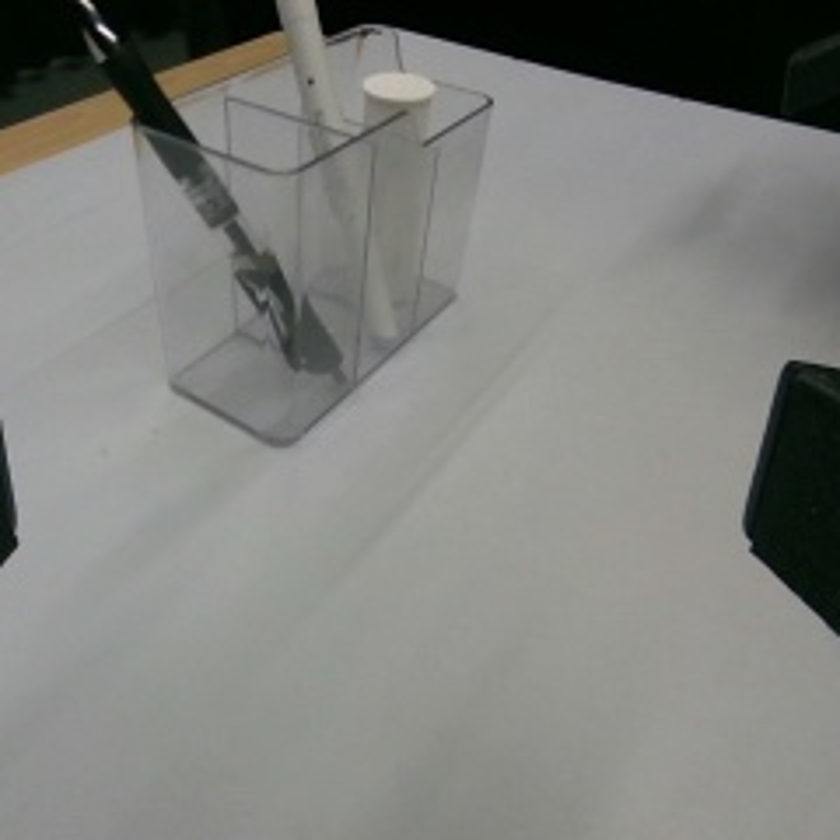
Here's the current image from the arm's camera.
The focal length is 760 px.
| distance between the holder at (302, 285) and the black pen at (309, 348) (cm) | 3 |
| width across the holder (cm) | 14 |
